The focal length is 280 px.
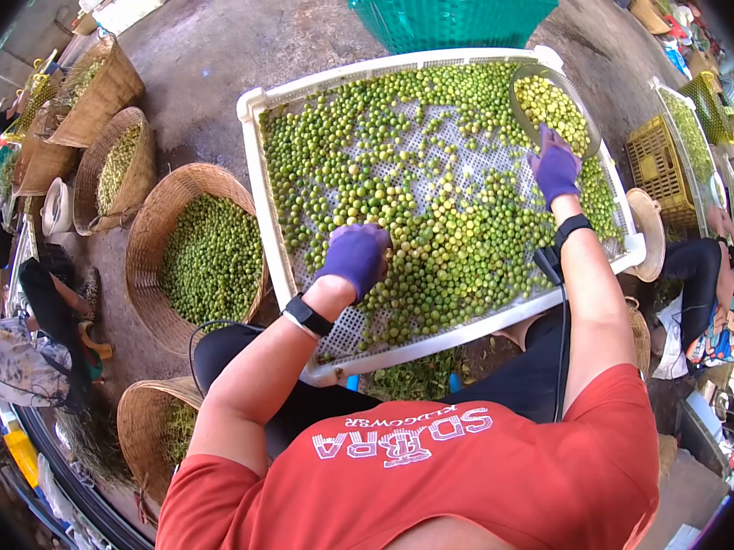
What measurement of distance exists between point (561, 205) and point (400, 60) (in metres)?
0.446

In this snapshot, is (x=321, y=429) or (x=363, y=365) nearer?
(x=321, y=429)

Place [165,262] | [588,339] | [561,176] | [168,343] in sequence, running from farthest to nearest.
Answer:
[165,262], [168,343], [561,176], [588,339]

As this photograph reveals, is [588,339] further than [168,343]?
No

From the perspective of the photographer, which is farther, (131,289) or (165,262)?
(165,262)

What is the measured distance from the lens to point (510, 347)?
2.588 ft

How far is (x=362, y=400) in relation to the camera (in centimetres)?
62.4

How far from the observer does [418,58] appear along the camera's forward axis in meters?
0.479

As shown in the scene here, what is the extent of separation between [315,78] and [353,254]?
0.398 meters

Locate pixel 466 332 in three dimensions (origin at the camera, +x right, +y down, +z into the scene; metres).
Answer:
(0.168, 0.097, 0.448)

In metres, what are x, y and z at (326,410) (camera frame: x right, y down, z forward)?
(-0.097, 0.331, 0.625)

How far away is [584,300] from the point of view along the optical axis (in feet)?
0.933

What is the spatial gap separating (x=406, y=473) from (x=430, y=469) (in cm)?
2.1

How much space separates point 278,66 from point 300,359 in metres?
1.091

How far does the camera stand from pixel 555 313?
18.13 inches

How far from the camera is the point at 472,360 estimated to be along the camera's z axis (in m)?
0.791

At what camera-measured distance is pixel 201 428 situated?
23.4cm

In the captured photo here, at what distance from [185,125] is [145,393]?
3.290ft

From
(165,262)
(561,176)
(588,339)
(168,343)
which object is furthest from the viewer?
(165,262)

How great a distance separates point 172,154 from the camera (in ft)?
2.844

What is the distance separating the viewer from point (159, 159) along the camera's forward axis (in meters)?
0.858

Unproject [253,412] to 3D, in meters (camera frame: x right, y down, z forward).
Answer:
(-0.132, 0.161, 0.281)

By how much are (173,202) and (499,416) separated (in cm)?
100.1
